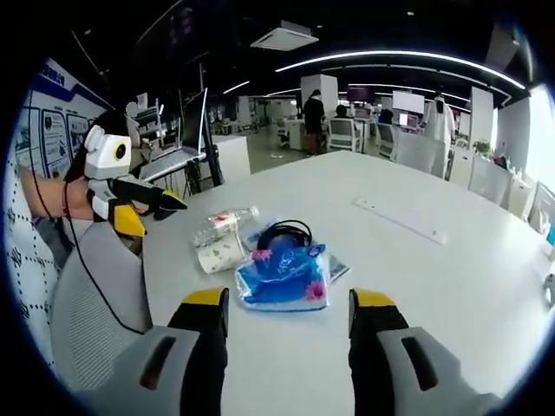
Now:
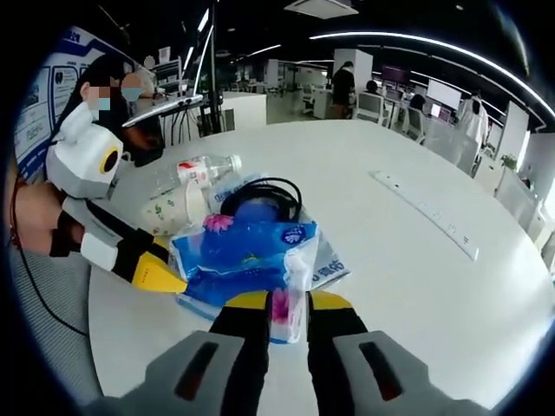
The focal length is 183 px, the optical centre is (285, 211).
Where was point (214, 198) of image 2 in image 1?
[247, 240]
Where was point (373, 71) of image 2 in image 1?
[339, 92]
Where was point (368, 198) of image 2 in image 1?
[352, 221]
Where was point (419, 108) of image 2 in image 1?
[388, 123]
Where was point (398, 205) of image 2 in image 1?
[375, 221]
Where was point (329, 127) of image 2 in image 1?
[313, 165]
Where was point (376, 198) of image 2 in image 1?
[359, 219]
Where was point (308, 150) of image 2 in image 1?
[301, 192]
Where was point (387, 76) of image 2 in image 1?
[353, 97]
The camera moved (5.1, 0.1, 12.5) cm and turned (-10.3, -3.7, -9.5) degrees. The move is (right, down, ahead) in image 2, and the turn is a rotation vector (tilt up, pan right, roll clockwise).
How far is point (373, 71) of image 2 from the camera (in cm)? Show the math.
Match in image 1: (339, 92)
Lens distortion: too large to triangulate
Depth by eye ≈ 369.2 cm
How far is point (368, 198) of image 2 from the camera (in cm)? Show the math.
Match in image 1: (352, 221)
Lens distortion: too large to triangulate
Depth by eye ≈ 30.7 cm
